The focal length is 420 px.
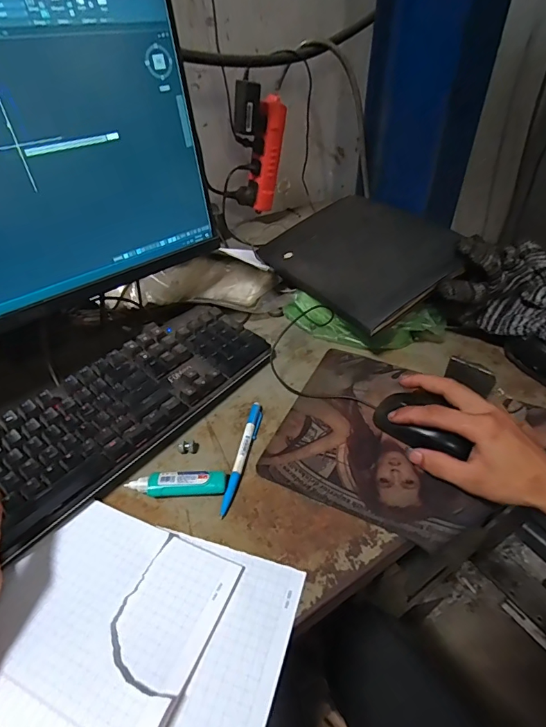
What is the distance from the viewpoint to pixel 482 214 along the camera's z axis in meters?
1.590

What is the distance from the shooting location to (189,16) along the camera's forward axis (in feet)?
2.384

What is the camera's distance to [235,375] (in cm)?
50.4

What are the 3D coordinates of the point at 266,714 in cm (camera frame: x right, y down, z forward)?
(-0.4, 23.5, 28.0)

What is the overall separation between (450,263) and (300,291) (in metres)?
0.208

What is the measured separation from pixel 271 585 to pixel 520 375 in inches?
15.52

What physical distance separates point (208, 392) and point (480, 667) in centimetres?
95.2

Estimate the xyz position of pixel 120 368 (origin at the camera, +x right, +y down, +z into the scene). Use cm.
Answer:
(-17.4, 0.5, 47.8)

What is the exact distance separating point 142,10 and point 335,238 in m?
0.352

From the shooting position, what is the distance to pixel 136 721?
0.857 ft

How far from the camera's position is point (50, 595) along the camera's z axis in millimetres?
328

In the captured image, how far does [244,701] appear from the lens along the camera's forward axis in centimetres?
28.3

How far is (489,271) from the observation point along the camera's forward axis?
523 millimetres

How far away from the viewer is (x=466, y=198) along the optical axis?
1592mm

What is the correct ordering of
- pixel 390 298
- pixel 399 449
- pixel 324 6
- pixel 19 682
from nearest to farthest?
1. pixel 19 682
2. pixel 399 449
3. pixel 390 298
4. pixel 324 6

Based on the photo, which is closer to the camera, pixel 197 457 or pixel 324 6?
pixel 197 457

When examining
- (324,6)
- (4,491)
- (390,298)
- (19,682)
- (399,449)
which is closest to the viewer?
(19,682)

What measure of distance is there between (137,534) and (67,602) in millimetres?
69

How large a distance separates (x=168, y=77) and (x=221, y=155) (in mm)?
405

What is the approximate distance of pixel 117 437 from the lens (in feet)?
1.365

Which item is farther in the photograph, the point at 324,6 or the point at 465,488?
the point at 324,6

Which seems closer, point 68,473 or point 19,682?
point 19,682

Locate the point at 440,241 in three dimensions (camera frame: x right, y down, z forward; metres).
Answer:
(0.221, -0.161, 0.553)
